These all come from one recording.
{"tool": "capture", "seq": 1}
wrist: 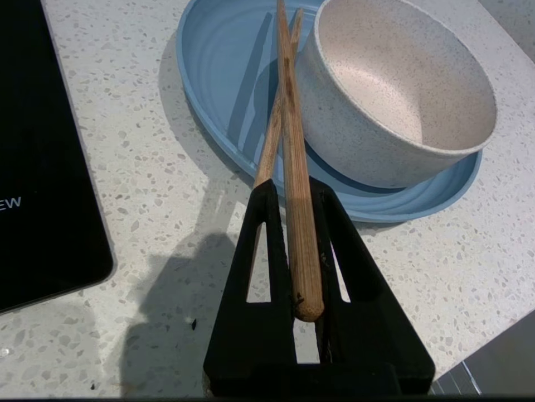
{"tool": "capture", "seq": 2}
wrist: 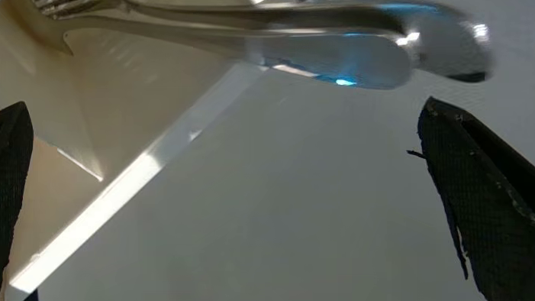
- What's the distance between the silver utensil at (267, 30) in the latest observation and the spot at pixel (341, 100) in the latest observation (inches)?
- 2.7 inches
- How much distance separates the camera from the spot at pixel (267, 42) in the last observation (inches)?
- 5.7 inches
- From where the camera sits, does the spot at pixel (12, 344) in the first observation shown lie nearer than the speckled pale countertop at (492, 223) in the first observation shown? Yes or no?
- yes
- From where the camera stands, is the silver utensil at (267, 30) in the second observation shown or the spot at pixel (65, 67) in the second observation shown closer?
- the silver utensil at (267, 30) in the second observation shown
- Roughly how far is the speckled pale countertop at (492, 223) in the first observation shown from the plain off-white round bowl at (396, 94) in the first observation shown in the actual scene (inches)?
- 4.3 inches
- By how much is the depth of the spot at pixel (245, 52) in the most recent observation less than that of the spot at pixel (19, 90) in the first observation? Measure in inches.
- 1.2 inches
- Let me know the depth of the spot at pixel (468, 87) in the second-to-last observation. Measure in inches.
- 8.8 inches
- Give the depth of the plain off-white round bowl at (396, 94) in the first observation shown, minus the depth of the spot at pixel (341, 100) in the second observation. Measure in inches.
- 2.3 inches
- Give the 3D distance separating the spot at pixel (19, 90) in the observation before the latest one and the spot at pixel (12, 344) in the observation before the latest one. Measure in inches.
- 4.8 inches
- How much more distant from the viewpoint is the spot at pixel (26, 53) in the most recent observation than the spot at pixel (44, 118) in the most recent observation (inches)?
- 1.2 inches
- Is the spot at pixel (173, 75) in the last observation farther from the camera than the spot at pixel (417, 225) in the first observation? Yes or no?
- no
